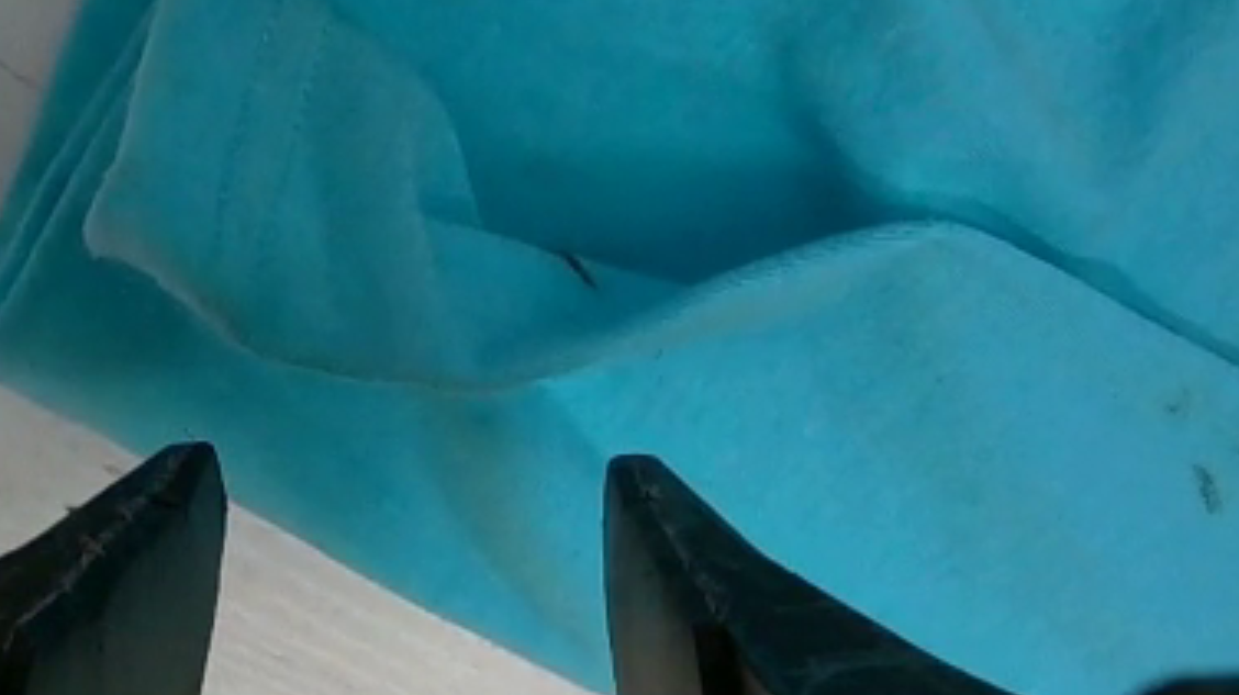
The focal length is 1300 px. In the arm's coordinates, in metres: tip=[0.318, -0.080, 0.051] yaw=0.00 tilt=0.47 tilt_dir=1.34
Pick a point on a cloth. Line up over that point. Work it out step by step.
Cloth: pixel (868, 27)
Where the gripper would land: (387, 345)
Error right in the picture ≈ 0.060 m
Error up in the picture ≈ 0.045 m
Picture right, in the arm's axes = (cos(yaw), sin(yaw)) = (cos(0.00), sin(0.00)) = (1.000, 0.000)
Picture up, in the arm's axes = (-sin(yaw), cos(yaw)) = (0.000, 1.000)
Move = error right * picture right + error up * picture up = 0.060 * (1.000, 0.000) + 0.045 * (0.000, 1.000) = (0.060, 0.045) m
Goal = tip + move = (0.318, -0.080) + (0.060, 0.045) = (0.378, -0.035) m
Distance to move = sqrt(0.060^2 + 0.045^2) = 0.075 m
Lined up already (within 0.02 m)? 0.075 >= 0.02, so no
